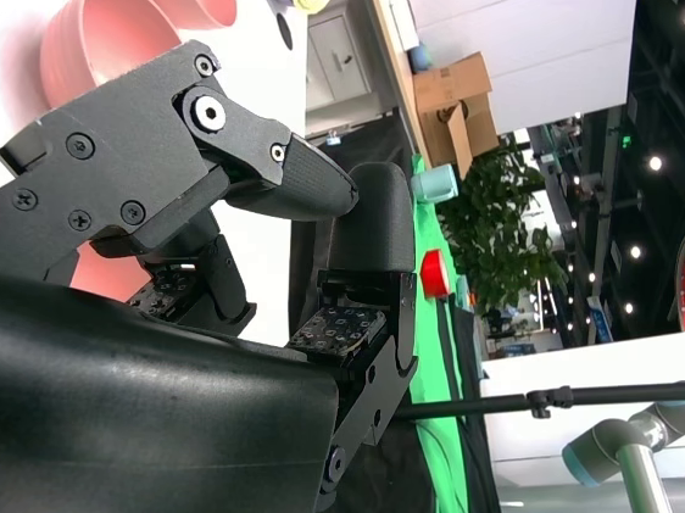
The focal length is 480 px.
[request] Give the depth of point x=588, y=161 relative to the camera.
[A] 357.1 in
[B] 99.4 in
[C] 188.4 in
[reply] C
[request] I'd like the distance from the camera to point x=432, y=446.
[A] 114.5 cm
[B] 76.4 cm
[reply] B
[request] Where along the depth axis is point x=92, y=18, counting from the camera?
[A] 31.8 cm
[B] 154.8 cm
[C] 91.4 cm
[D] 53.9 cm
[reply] A
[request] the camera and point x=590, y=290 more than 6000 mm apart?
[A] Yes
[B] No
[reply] B
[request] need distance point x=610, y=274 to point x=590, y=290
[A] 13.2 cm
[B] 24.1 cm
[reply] B
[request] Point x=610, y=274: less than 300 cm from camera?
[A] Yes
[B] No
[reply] B
